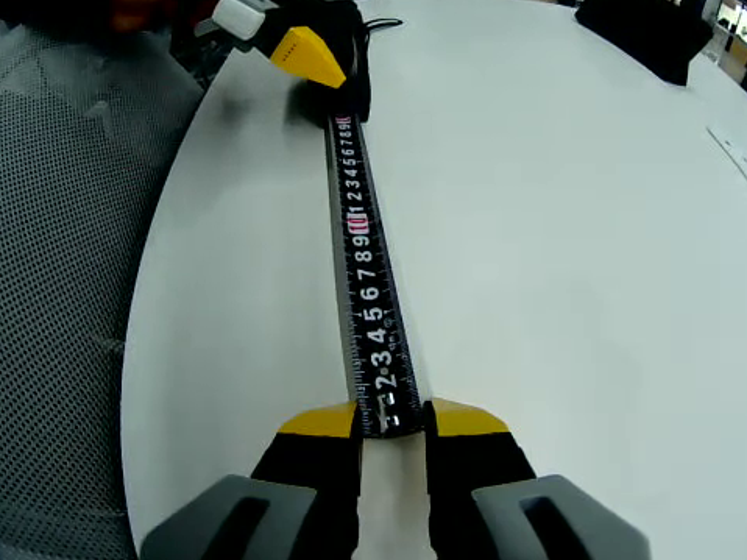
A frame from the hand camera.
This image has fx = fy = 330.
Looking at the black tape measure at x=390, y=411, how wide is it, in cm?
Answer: 2.4 cm.
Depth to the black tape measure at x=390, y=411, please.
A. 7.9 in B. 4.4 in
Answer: B.
